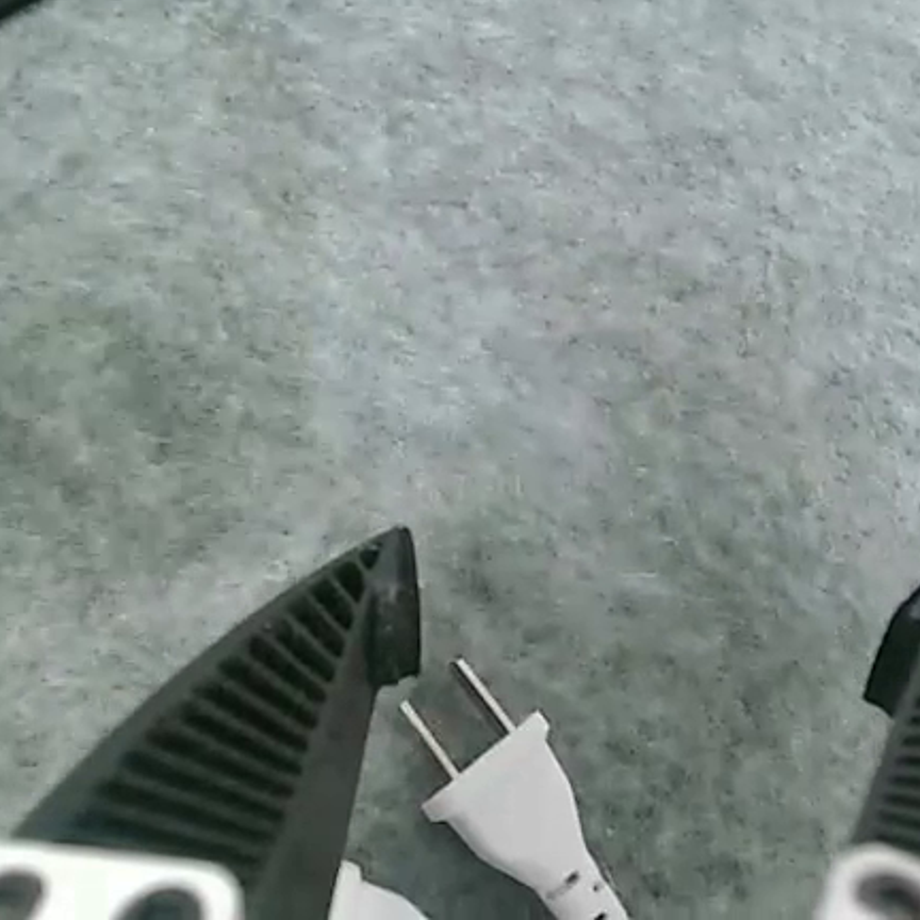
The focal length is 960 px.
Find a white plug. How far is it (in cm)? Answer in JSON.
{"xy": [510, 803], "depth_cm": 15.7}
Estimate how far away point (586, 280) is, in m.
0.211
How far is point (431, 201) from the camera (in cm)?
21.0
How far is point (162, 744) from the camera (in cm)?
9.2
